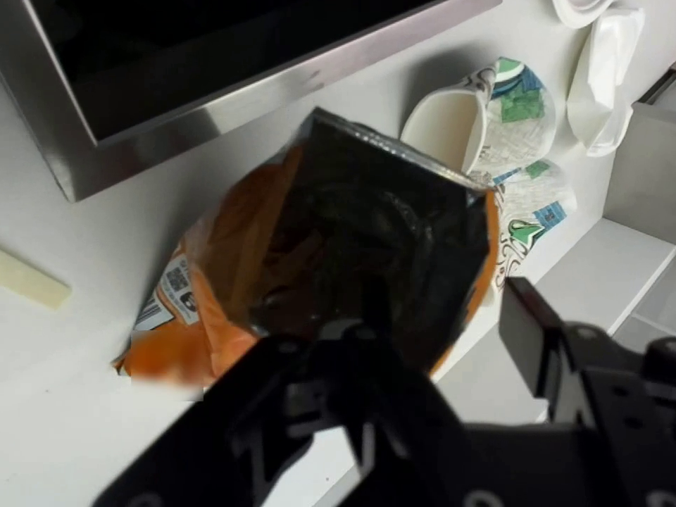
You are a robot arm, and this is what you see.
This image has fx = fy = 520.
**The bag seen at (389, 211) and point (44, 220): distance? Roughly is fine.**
about 13 cm

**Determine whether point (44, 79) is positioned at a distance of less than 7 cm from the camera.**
no

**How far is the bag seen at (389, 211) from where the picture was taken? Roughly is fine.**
about 16 cm

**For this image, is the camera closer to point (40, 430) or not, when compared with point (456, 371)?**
yes

